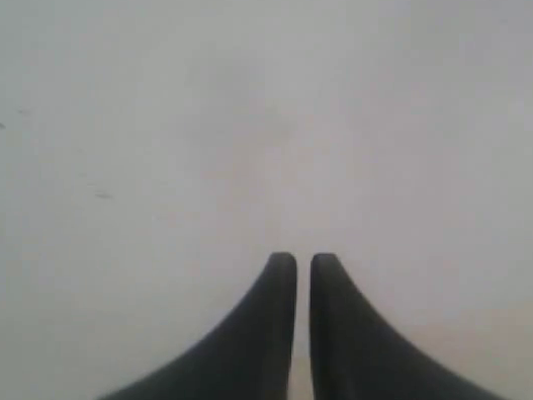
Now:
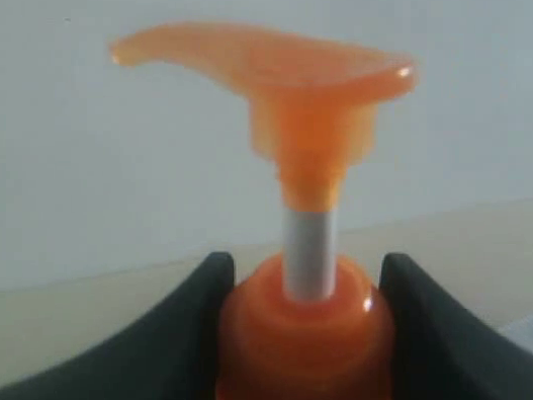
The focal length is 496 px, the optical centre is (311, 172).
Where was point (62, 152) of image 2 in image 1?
[84, 313]
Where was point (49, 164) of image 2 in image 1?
[72, 323]
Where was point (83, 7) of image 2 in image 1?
[112, 206]
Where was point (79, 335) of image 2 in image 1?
out of view
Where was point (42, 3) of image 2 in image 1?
[80, 206]
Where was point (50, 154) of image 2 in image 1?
[74, 315]
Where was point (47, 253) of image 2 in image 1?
[63, 394]
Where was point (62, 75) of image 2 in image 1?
[90, 255]
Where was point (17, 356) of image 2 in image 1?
out of view
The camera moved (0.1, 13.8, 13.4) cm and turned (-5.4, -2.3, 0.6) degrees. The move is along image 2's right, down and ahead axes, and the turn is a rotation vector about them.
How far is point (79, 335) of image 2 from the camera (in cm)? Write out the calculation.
Same point in image 1: out of view, so can't triangulate
Depth ≈ 50.7 cm
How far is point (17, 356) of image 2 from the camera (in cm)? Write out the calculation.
Same point in image 1: out of view, so can't triangulate
Depth ≈ 47.8 cm
